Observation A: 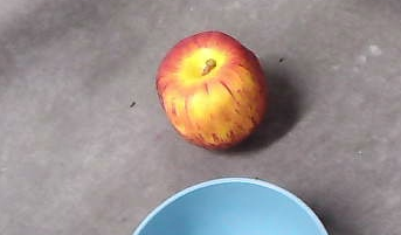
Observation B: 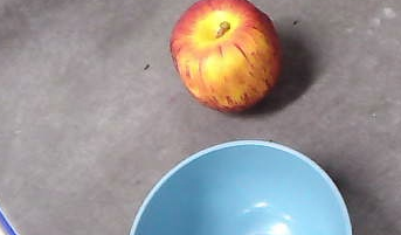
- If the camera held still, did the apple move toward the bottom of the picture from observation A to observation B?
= no
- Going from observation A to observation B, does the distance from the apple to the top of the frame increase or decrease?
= decrease
